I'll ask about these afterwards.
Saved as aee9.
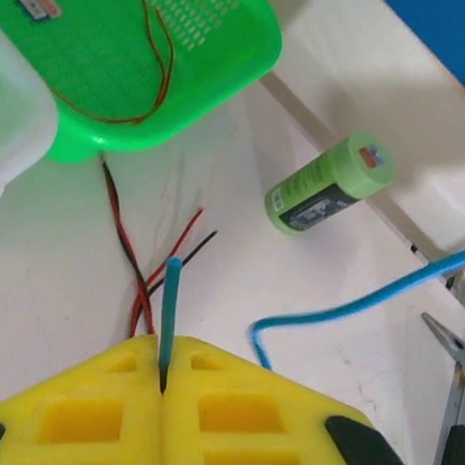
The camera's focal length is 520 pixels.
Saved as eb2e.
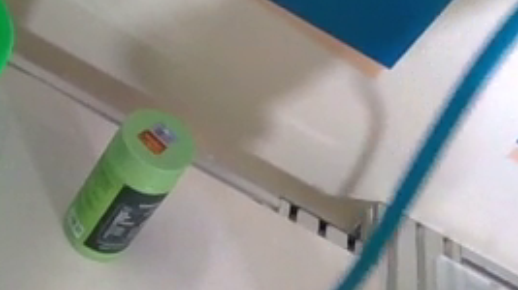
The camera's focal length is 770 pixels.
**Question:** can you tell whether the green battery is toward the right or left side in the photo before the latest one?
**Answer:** right

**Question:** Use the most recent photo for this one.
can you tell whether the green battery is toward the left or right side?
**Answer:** left

